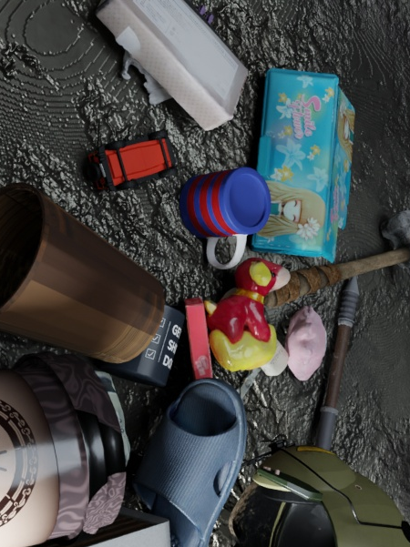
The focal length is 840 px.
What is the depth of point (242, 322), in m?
0.943
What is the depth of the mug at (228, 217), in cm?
95.9
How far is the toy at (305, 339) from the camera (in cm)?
106.1
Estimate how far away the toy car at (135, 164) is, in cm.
88.2
